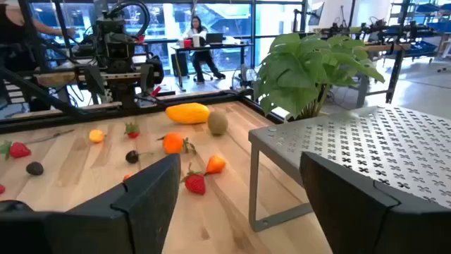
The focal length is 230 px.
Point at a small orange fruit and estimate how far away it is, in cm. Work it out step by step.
Position in the image: (216, 162)
Endpoints: (211, 173), (220, 156)
Span in pixels = sqrt((220 - 211)**2 + (173 - 156)**2) = 19 px
Real span ~ 3.2 cm
Distance = focal length * real span / span in pixels = 230 * 3.2 / 19 = 38.7 cm
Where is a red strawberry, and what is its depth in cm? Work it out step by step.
Position in the image: (194, 180)
Endpoints: (191, 190), (200, 172)
Span in pixels = sqrt((200 - 191)**2 + (190 - 172)**2) = 20 px
Real span ~ 3.1 cm
Distance = focal length * real span / span in pixels = 230 * 3.1 / 20 = 35.6 cm
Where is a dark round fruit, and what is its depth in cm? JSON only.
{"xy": [35, 168], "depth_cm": 41.2}
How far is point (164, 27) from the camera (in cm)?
402.0
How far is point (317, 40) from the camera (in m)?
0.309
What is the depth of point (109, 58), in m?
0.513
